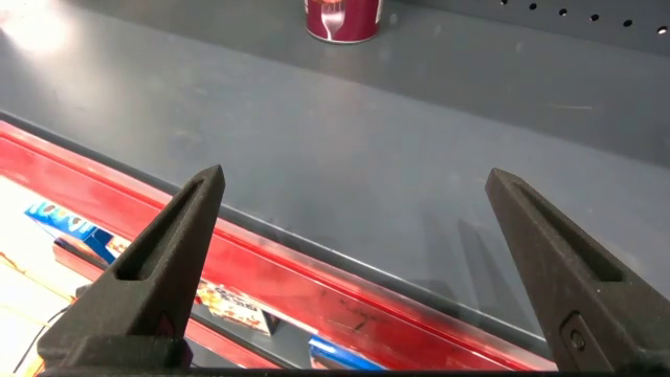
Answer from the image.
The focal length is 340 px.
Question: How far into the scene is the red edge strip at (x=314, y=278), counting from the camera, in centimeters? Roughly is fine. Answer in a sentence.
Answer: Along the camera's viewing axis, the red edge strip at (x=314, y=278) is 16 cm out.

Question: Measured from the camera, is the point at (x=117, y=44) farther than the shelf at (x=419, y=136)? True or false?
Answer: True

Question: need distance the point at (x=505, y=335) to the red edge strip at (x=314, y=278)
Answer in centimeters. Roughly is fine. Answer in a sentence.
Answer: Going straight from the point at (x=505, y=335) to the red edge strip at (x=314, y=278) covers 8 cm.

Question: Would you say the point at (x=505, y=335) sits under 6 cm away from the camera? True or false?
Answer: False

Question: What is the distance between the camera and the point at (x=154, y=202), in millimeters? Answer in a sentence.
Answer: Relative to the camera, the point at (x=154, y=202) sits at a depth of 177 mm.

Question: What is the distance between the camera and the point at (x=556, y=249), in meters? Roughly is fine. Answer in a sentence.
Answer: From the lens, the point at (x=556, y=249) is about 0.08 m away.

